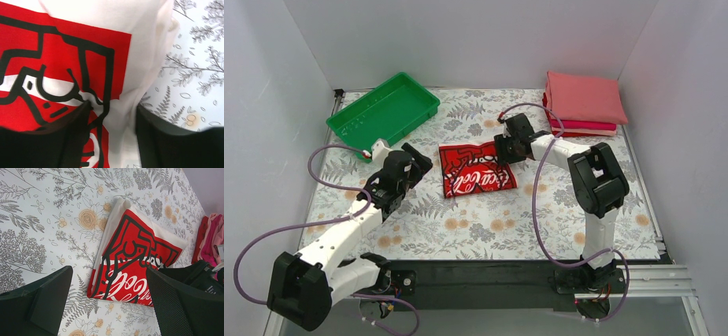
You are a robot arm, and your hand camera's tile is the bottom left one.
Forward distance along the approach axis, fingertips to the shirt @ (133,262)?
10 cm ahead.
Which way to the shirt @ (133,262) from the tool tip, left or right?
Confirmed: right.
